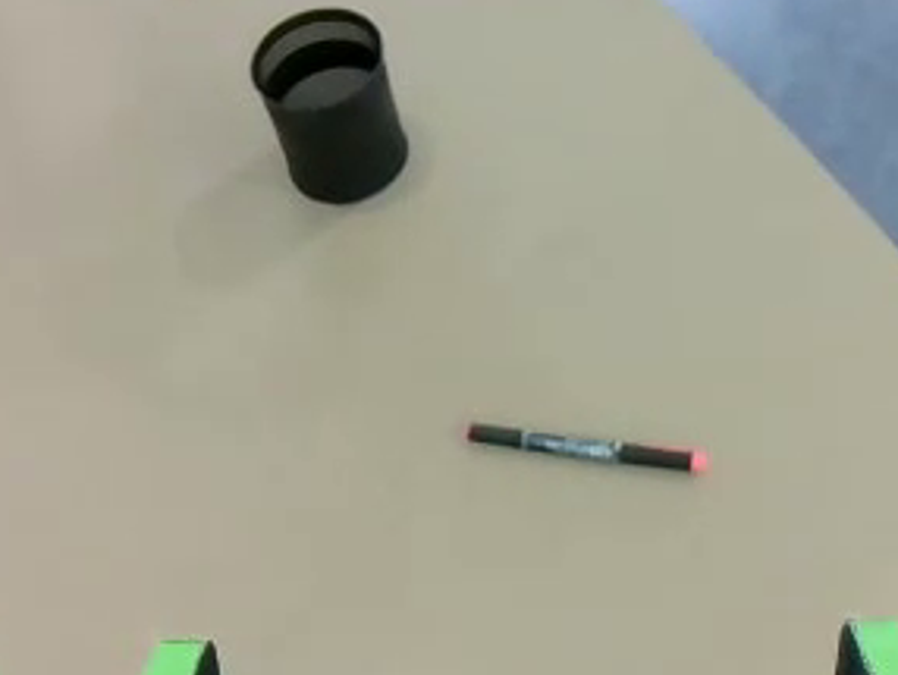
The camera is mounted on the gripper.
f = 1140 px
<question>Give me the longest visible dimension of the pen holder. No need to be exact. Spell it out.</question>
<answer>Twelve centimetres.</answer>
